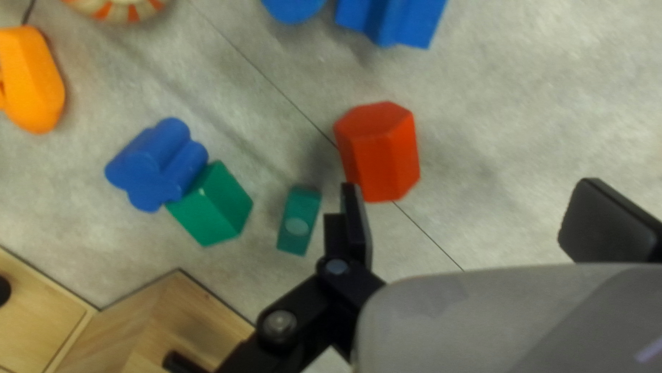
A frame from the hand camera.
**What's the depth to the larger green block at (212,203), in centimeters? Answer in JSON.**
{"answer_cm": 22.4}

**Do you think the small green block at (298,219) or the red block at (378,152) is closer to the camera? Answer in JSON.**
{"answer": "red block"}

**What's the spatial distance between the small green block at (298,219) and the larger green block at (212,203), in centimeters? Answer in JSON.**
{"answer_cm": 5.3}

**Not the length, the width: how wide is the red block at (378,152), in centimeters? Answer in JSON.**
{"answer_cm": 4.0}

